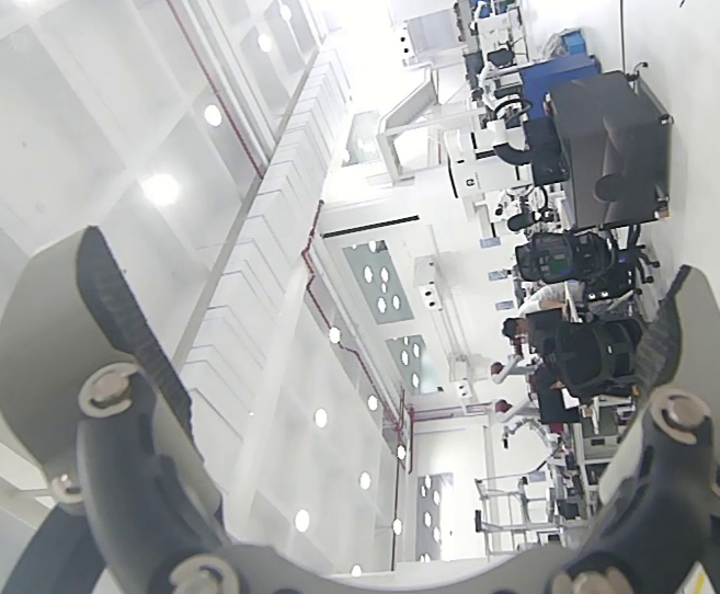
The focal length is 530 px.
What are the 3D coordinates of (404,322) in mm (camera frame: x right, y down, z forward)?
(713, 400, 8274)

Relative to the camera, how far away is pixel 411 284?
7.940 meters

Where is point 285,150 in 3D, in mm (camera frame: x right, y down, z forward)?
(-917, -1794, 6356)

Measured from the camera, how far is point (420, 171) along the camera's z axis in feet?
24.216

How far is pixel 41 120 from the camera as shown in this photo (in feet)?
13.560

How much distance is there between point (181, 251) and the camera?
219.40 inches

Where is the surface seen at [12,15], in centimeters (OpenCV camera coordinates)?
(-262.5, -210.2, 383.1)

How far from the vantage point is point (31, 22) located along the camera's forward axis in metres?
3.962

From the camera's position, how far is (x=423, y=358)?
27.727 feet

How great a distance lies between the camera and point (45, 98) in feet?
13.703

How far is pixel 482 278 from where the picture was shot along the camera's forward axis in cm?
766.7

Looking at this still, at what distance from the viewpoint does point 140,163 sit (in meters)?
4.986

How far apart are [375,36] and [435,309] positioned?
4.357 meters
